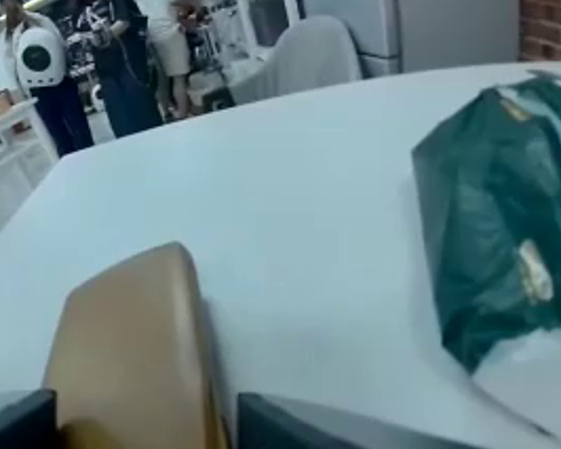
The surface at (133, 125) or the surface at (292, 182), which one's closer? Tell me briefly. I'd say the surface at (292, 182).
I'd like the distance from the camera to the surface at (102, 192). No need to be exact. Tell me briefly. Around 29 cm.
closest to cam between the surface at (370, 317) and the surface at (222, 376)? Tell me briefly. Looks like the surface at (222, 376).
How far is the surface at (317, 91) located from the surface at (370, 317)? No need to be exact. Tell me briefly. 36 cm
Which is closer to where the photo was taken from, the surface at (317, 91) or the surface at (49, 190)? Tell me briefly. The surface at (49, 190) is the nearer one.
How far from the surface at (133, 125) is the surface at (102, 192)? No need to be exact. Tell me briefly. That's roughly 206 cm.
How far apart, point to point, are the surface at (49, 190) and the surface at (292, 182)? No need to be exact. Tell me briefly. About 28 cm, straight-line.
